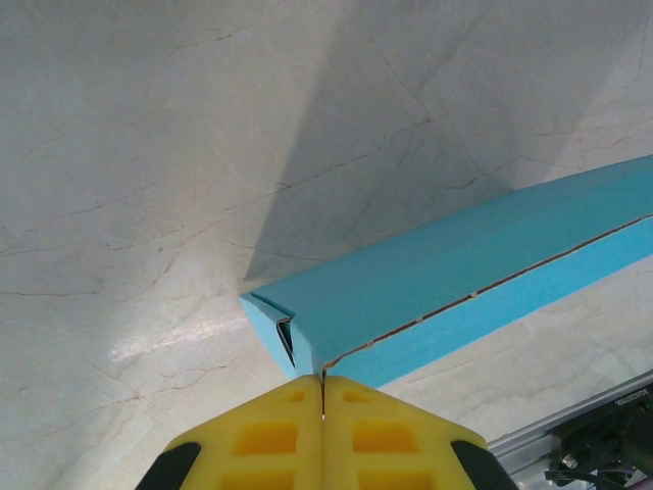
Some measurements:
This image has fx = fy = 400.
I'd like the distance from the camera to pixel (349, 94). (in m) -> Approximately 0.222 m
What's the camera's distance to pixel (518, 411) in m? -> Approximately 0.355 m
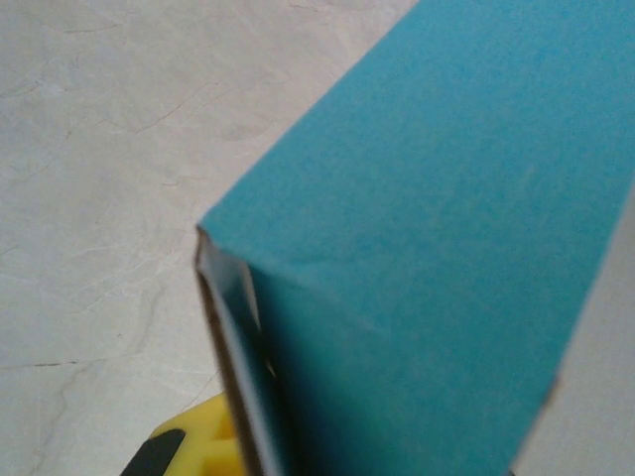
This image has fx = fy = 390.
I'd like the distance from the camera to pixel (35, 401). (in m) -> Approximately 0.188 m
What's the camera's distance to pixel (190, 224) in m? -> Approximately 0.257 m
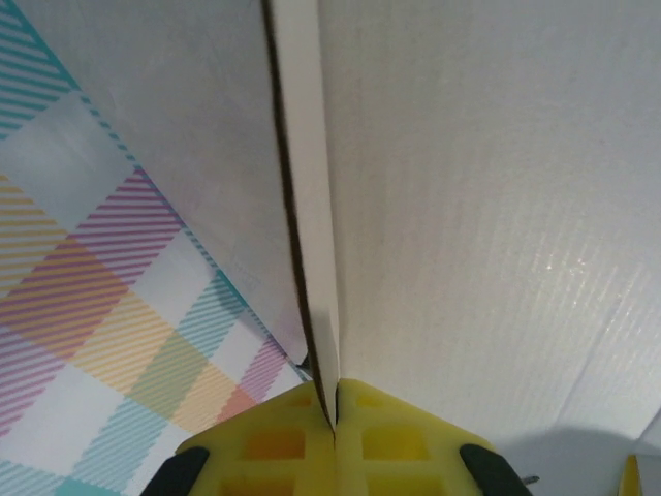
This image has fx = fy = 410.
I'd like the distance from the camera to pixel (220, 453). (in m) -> Approximately 0.062 m
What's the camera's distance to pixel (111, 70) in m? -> Approximately 0.277 m
